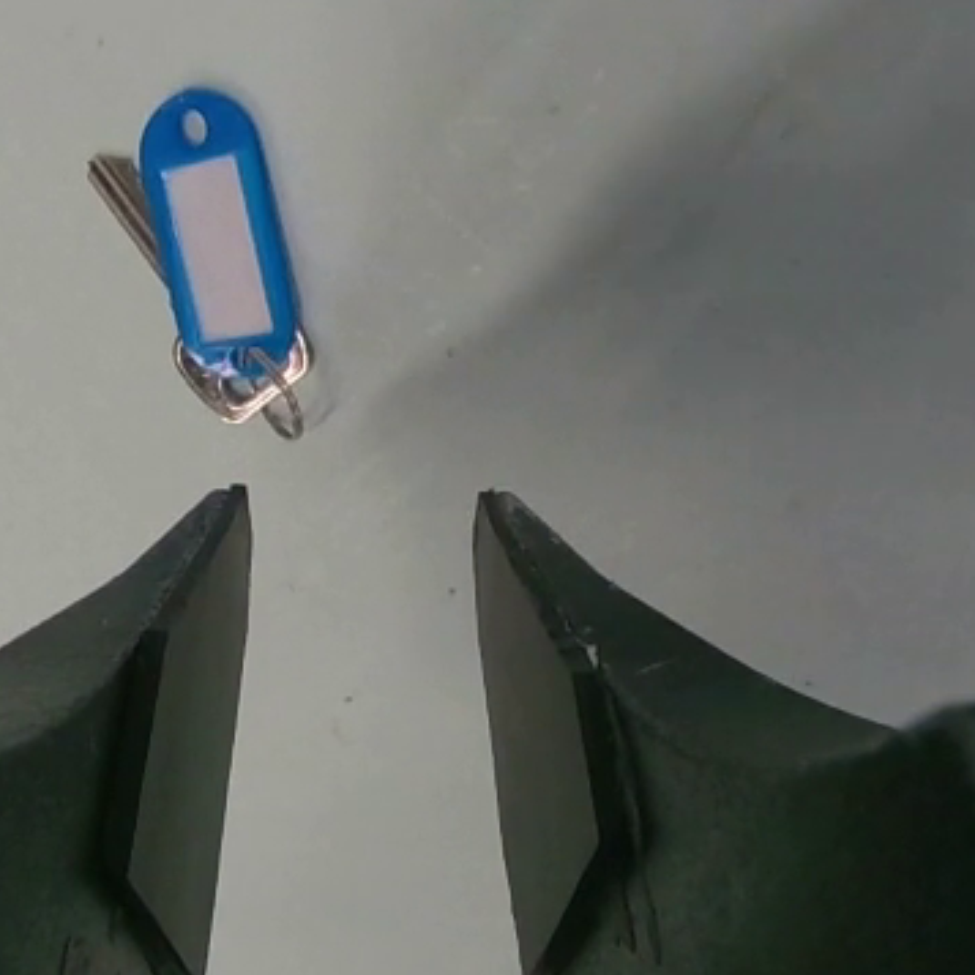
viewer distance to the blue tag	0.18 m
length estimate for the blue tag	0.05 m
